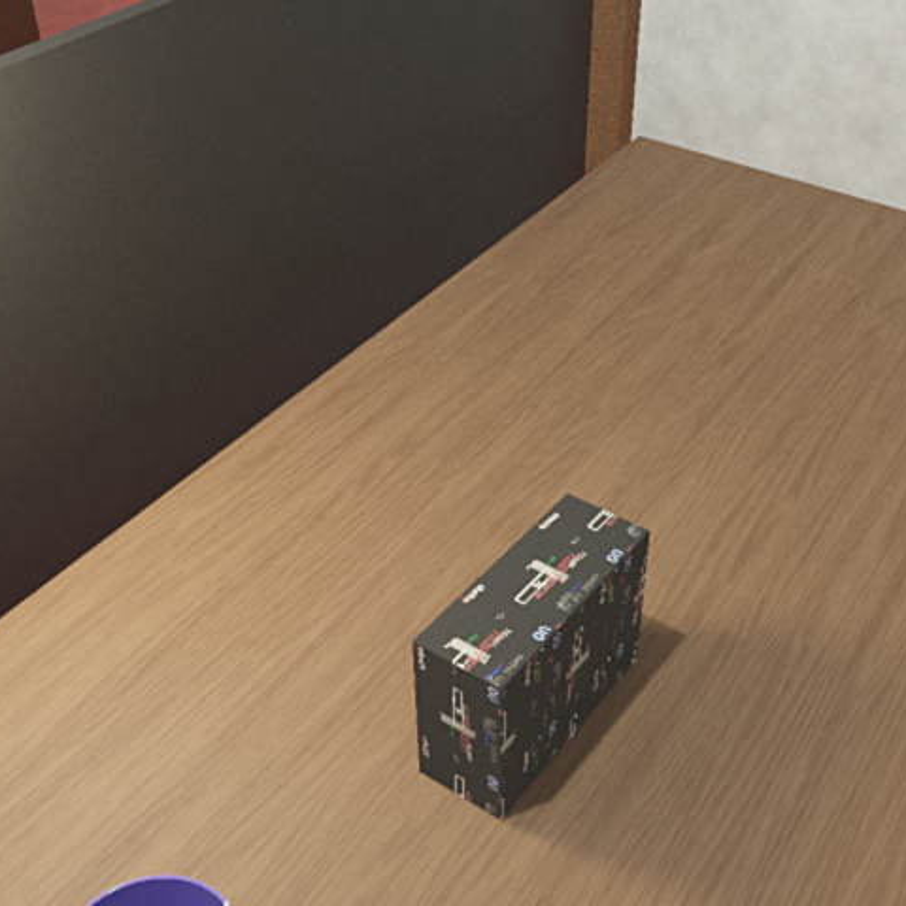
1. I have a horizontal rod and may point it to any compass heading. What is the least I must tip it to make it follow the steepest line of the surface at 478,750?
around 90 deg
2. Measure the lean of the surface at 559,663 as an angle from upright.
around 0 deg
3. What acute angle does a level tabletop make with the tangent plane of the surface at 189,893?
around 85 deg
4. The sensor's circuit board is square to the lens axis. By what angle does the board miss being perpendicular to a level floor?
around 39 deg
